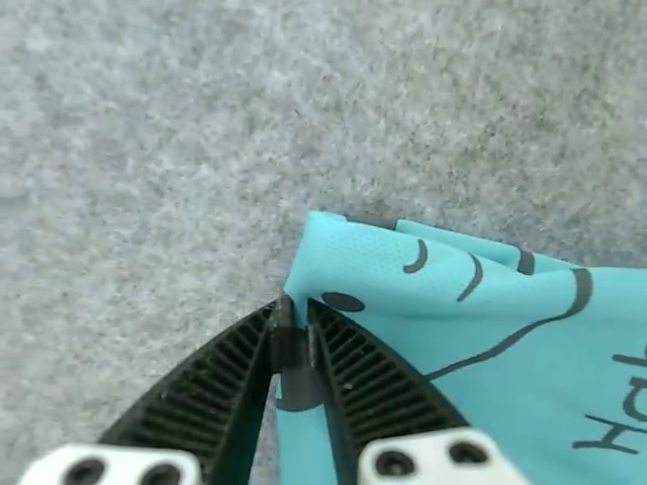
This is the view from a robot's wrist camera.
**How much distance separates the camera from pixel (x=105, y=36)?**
10.9 cm

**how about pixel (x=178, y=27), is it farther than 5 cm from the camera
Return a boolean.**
True

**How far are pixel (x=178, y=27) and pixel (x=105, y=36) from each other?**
1.7 cm

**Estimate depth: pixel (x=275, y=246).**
12.3 cm

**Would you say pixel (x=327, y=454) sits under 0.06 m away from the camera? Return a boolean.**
False

